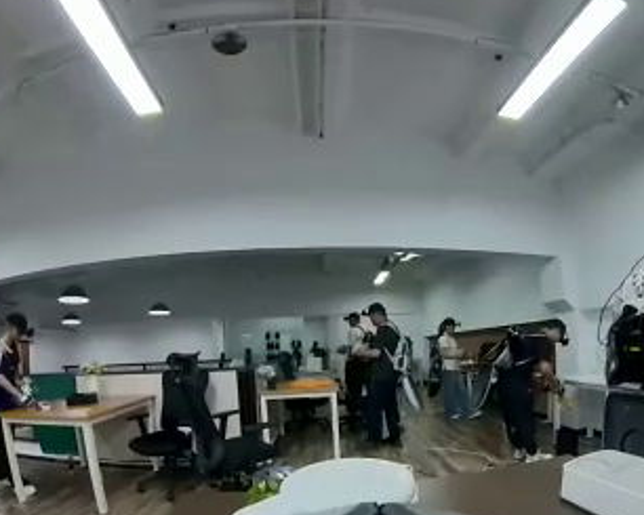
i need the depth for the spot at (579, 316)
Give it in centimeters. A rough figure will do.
284

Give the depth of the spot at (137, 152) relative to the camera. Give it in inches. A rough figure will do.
137

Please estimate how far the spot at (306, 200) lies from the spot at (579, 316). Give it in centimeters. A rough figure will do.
325

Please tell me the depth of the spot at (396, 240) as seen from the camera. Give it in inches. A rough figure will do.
125

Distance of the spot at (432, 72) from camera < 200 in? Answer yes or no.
yes

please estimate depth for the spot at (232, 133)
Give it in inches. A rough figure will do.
139

